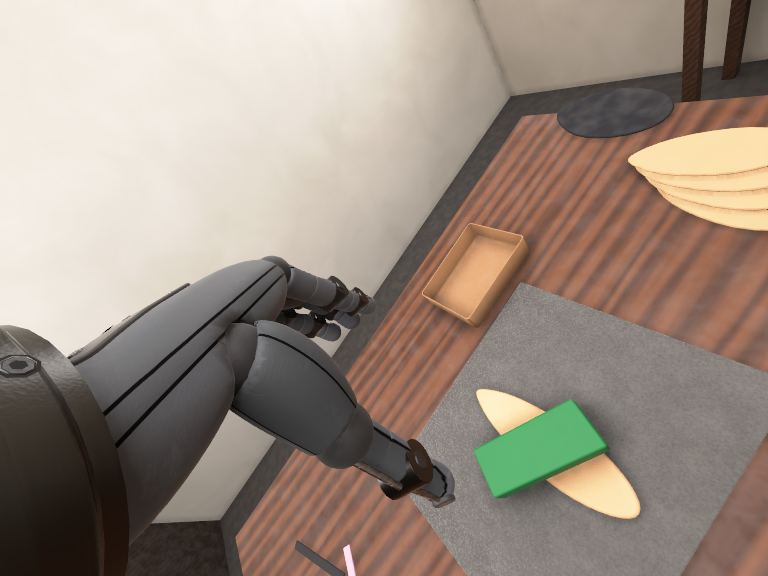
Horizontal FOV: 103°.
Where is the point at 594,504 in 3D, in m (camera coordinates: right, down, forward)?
(0.327, 0.336, 0.477)

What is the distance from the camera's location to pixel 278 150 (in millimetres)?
1541

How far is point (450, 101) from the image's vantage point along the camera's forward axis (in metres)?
2.012

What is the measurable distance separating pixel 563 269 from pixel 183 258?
157.6cm

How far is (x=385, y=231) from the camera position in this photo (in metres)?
2.081

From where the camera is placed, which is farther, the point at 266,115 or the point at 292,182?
the point at 292,182

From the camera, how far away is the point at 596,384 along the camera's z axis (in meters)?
0.552

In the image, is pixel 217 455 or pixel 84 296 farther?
pixel 217 455

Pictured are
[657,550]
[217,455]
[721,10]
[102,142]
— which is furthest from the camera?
[217,455]

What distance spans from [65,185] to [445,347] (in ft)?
5.001

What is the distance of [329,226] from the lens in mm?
1839

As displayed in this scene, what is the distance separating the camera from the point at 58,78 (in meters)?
1.072

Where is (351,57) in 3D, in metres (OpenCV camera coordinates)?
(-0.167, -1.186, 1.581)

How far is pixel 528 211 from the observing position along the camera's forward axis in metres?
0.816

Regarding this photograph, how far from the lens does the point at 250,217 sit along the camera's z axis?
5.170 ft

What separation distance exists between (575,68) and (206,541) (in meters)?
3.717

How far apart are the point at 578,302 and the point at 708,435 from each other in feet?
0.901

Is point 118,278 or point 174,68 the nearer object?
point 174,68

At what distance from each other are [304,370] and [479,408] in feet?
2.186

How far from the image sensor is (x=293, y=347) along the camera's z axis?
0.257 ft

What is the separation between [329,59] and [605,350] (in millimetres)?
1718

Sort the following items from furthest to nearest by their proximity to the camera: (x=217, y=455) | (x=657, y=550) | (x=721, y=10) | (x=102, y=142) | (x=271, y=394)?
(x=217, y=455) → (x=721, y=10) → (x=102, y=142) → (x=657, y=550) → (x=271, y=394)

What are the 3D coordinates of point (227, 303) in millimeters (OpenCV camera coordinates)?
(-40, 4, 79)
